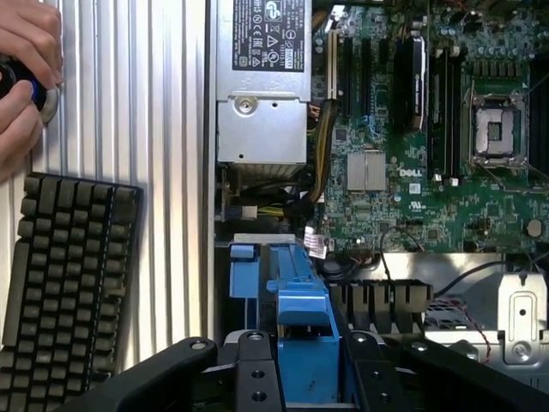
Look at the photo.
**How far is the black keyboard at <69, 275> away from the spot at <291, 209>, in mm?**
I get 259 mm.

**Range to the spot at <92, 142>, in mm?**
Depth: 399 mm.

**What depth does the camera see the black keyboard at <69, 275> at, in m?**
Somewhere near 0.371 m.

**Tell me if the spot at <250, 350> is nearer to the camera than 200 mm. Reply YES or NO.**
YES.

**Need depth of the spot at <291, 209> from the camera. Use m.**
0.321 m from the camera.

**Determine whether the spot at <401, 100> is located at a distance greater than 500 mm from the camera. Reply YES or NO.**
NO.

